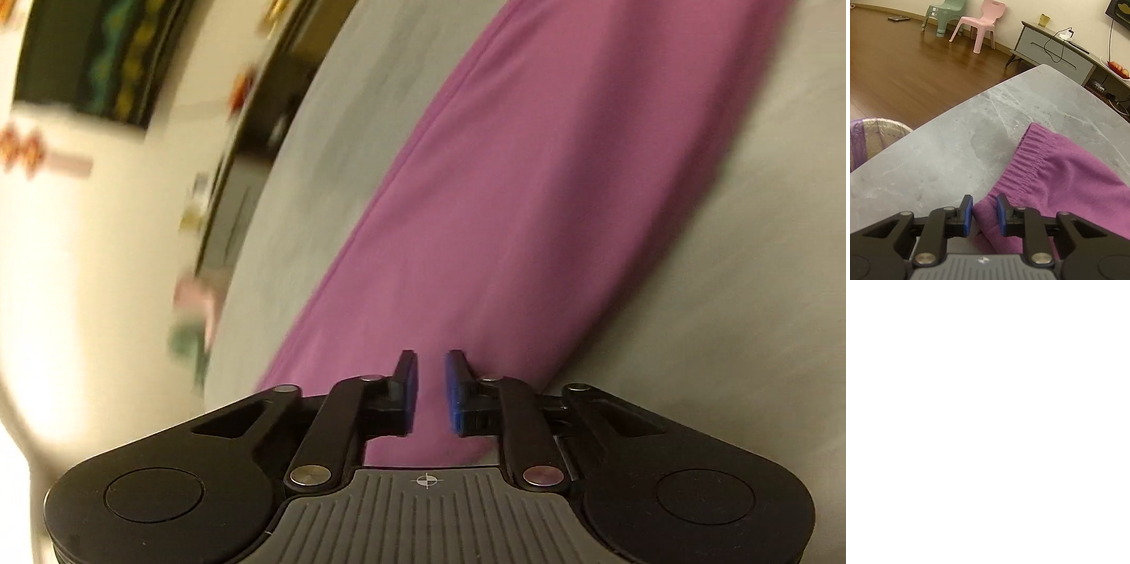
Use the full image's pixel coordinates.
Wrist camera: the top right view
Looking at this photo, what's the depth of the green chair @ column 945, row 10?
1692 millimetres

Which is nearer to us in this shot, the spot at column 986, row 5 or the grey marble table @ column 944, row 155?
the grey marble table @ column 944, row 155

Is the purple trousers @ column 1069, row 177 or is the spot at column 988, row 222 the farther one from the camera?
the purple trousers @ column 1069, row 177

quick q: the spot at column 859, row 183 farther from cam than the spot at column 1074, row 40?
nope

Distance of the spot at column 982, row 188 from the lens?
185 millimetres

What's the z-distance of the spot at column 1072, row 13 from the camera?
1367 millimetres

Kindly provide the distance between the grey marble table @ column 944, row 155 and the green chair @ column 945, row 10.
2084 millimetres

Range to the spot at column 1068, row 62?
1324 millimetres

